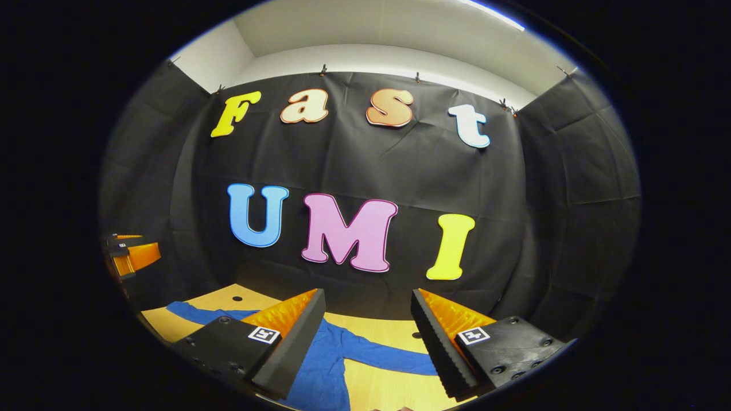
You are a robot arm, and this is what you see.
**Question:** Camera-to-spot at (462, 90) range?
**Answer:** 72.9 cm.

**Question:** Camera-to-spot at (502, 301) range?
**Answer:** 59.4 cm.

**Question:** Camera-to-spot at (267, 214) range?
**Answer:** 69.1 cm.

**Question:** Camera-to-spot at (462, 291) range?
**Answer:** 64.5 cm.

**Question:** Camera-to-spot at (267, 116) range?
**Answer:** 68.6 cm.

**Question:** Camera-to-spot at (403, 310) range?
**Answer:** 67.7 cm.

